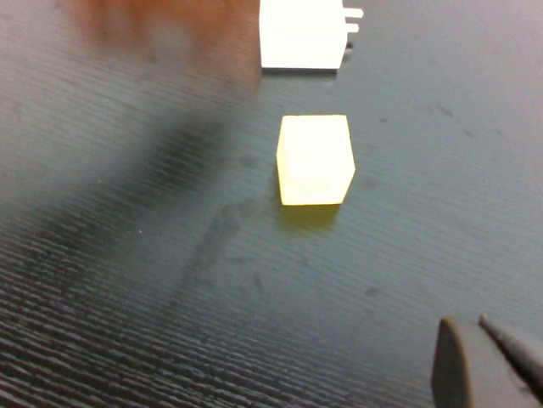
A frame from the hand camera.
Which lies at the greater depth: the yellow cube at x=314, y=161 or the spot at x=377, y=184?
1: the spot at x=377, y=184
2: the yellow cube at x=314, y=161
1
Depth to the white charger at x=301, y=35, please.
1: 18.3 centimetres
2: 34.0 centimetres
2
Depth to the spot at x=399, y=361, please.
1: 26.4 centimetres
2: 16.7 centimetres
1
